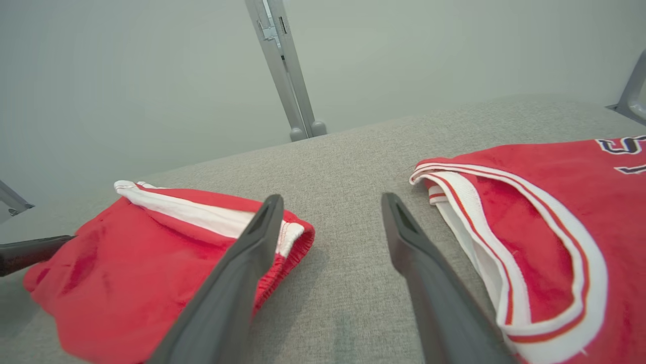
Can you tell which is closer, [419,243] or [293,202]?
[419,243]

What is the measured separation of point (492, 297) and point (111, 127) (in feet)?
2.555

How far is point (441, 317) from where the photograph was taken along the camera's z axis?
0.061m

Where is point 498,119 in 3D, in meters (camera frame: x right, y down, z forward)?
(0.217, -0.078, 0.300)

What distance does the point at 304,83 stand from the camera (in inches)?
21.28

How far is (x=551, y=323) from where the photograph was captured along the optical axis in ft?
0.346

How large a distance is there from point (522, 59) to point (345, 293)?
626mm

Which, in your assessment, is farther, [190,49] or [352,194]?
[190,49]

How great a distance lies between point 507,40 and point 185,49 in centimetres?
65.1

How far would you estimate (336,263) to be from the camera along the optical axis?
0.188m

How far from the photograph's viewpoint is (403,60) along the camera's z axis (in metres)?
0.508

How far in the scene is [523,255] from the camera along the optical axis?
0.475 feet

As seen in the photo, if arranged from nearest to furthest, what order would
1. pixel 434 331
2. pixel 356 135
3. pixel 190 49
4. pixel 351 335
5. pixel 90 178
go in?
pixel 434 331, pixel 351 335, pixel 356 135, pixel 190 49, pixel 90 178

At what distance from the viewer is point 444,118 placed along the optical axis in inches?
12.88

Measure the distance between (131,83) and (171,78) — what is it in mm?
93

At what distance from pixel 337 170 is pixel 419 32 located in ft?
1.261

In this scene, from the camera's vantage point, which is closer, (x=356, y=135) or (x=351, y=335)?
(x=351, y=335)

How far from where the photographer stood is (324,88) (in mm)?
545

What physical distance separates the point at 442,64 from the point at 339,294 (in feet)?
1.737

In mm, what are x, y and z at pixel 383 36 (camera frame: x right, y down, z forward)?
(121, -287, 481)

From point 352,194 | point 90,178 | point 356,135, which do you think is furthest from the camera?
point 90,178

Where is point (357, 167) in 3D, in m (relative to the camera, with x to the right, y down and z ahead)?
(0.040, -0.017, 0.277)

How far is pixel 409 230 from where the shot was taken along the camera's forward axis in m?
0.086
